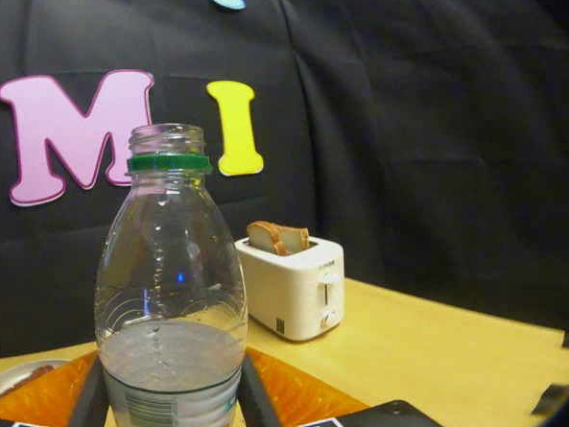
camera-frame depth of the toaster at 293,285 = 45.9 centimetres
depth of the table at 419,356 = 41.3 centimetres
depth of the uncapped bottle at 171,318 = 9.2 centimetres
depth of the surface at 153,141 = 10.0 centimetres
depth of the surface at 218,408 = 9.9 centimetres
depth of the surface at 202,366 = 9.4 centimetres
